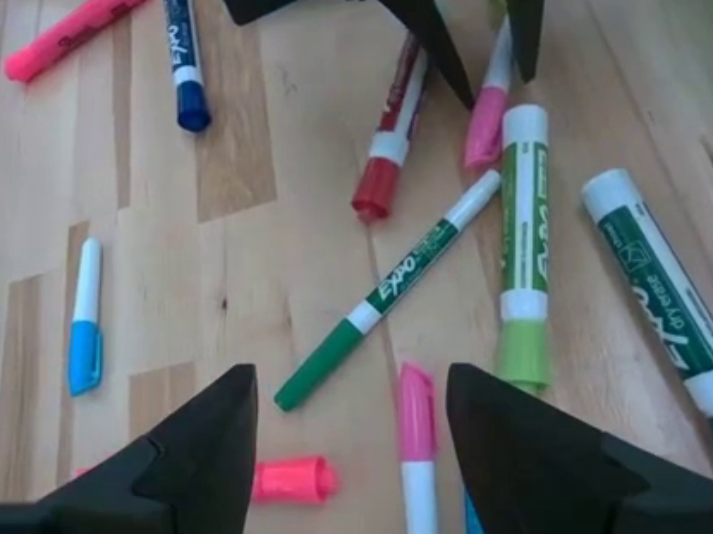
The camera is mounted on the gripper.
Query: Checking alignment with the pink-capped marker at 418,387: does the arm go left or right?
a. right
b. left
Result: a
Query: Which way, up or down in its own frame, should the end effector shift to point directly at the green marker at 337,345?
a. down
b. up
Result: a
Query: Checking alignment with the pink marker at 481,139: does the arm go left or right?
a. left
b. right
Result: b
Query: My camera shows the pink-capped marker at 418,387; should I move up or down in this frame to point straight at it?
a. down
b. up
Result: a
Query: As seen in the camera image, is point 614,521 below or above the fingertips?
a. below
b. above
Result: a
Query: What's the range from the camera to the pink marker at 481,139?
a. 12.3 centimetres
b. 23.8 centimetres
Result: b
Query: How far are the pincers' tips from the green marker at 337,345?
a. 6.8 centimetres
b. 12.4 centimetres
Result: b
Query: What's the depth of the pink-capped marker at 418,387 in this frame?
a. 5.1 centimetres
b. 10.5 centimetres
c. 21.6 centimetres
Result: c
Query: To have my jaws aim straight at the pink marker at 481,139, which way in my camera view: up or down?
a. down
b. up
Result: b
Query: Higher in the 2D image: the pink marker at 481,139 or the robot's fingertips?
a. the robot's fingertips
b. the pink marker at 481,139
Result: b
